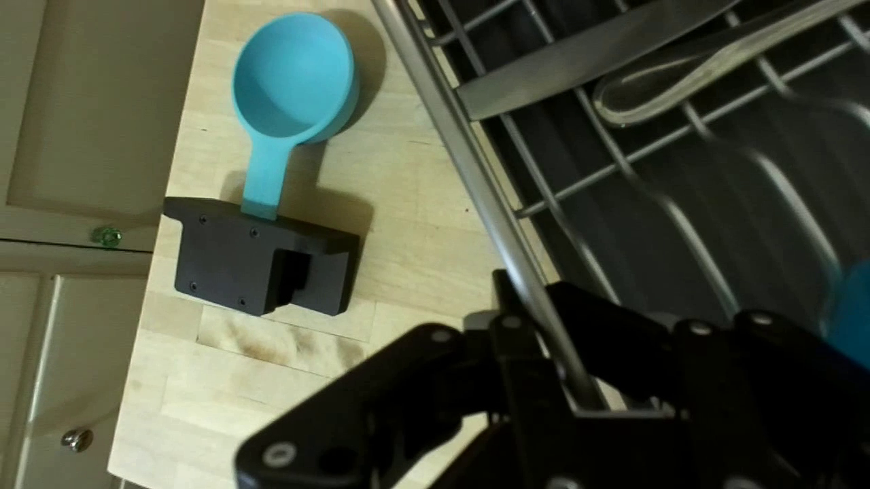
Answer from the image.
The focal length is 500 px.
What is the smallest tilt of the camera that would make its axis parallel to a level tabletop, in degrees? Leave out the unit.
75
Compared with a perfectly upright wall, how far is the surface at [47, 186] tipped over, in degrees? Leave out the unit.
2
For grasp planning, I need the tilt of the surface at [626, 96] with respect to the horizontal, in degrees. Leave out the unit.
9
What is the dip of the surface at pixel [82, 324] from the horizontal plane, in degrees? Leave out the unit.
88
